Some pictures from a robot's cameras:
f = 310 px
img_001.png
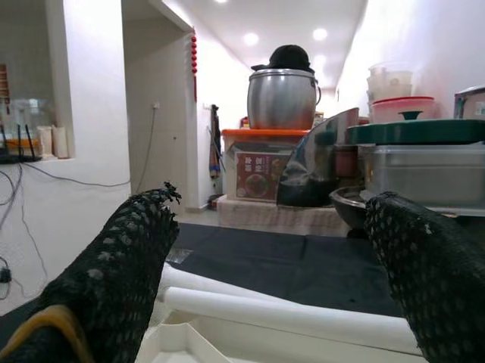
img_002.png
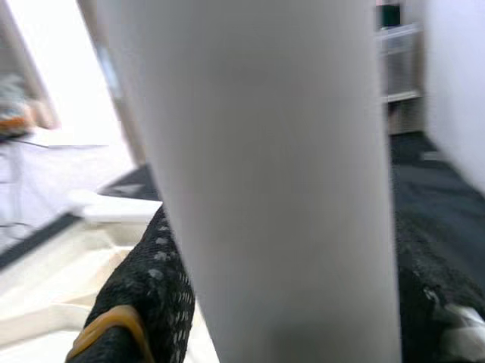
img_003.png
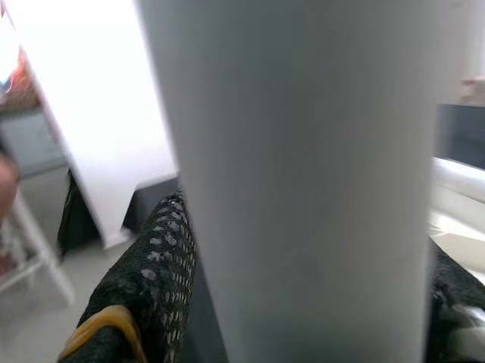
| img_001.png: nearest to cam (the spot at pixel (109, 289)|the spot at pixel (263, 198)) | The spot at pixel (109, 289) |
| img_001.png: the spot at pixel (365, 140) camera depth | 74.5 centimeters |
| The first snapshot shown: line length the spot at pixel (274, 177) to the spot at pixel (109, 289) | 106.6 centimeters |
